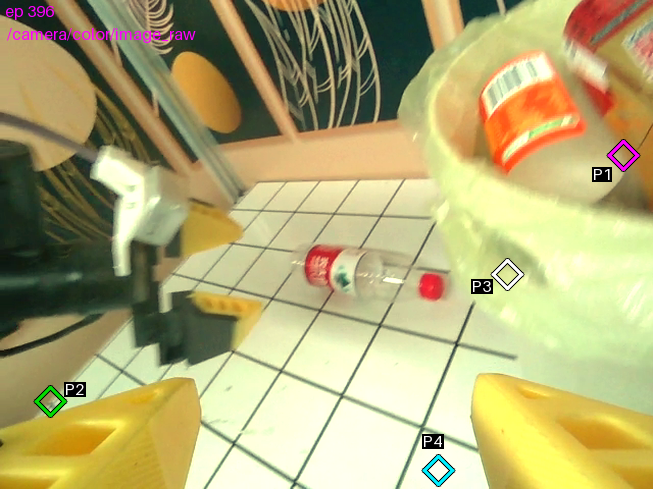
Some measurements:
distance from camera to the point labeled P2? 26.9 inches
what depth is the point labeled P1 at 6.6 inches
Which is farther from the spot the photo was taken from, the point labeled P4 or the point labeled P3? The point labeled P4
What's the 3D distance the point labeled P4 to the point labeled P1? 12.1 inches
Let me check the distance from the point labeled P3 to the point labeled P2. 31.1 inches
